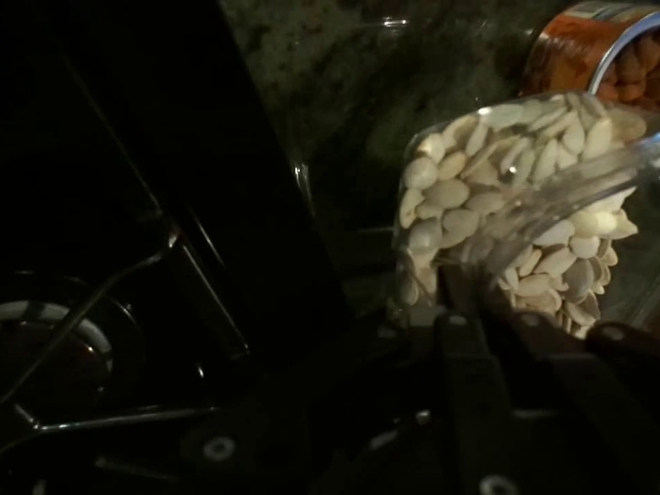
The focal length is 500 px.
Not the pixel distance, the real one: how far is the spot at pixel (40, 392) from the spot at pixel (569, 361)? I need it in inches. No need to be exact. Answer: 10
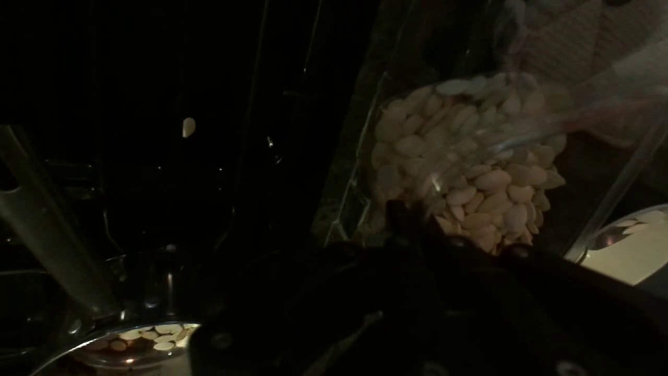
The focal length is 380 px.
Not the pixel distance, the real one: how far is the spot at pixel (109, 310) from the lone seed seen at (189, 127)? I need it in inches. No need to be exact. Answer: 6
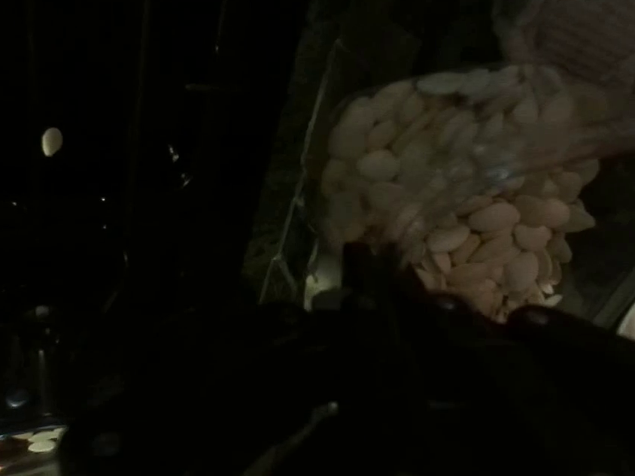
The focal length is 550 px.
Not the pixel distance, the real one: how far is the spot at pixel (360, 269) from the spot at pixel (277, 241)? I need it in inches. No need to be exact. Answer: 13
